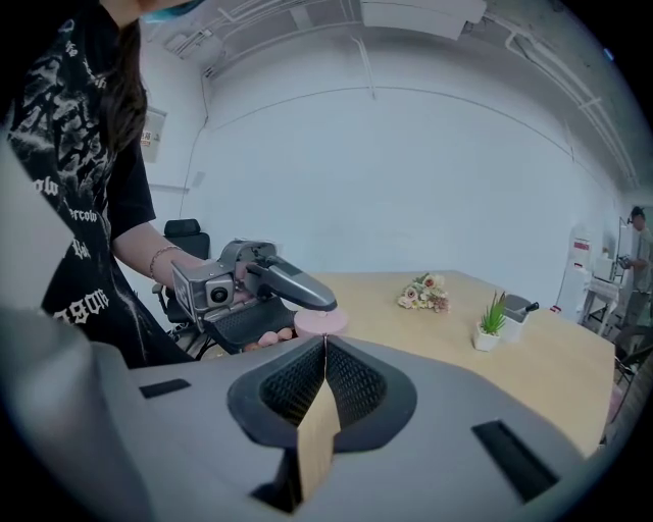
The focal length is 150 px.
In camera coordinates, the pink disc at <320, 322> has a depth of 13.2 cm.
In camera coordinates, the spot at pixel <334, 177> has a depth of 100.5 cm.
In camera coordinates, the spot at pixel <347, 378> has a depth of 8.1 cm.
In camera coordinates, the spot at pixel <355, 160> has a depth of 95.1 cm.
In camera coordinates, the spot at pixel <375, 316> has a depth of 42.3 cm.
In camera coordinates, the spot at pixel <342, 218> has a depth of 104.4 cm.
